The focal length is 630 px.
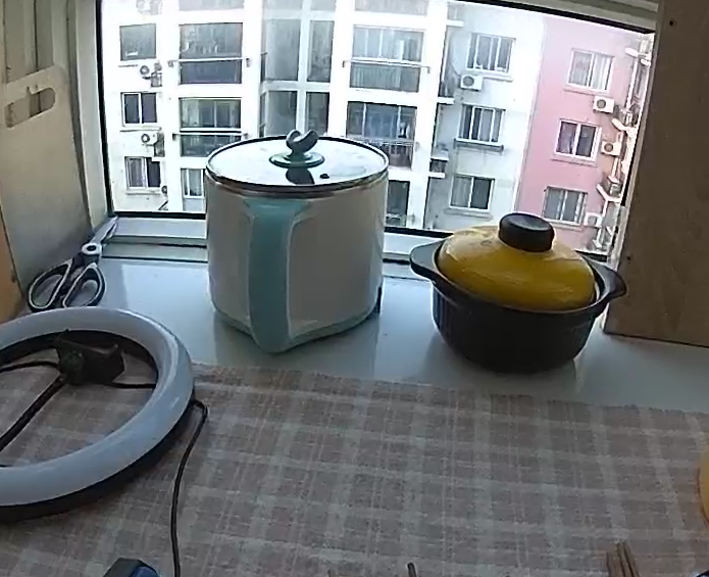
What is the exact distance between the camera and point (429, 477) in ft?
1.398

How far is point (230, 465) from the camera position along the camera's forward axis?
16.92 inches

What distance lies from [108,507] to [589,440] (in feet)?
1.201

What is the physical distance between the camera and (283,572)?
1.148ft

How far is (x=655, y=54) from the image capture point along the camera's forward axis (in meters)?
0.520

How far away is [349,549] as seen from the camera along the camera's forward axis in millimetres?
368

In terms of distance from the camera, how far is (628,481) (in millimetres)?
424

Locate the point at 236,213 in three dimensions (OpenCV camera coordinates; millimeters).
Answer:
(-99, -64, 521)

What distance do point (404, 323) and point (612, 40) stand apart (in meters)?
0.390

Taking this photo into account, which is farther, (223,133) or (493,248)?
(223,133)

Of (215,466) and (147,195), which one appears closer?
(215,466)

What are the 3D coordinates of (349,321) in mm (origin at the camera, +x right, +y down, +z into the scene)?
(-5, 30, 586)

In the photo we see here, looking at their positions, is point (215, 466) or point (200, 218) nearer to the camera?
point (215, 466)

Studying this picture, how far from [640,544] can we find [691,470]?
0.105 m

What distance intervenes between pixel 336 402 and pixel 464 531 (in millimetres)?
158

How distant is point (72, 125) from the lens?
2.214 feet

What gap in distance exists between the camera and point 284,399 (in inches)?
19.56
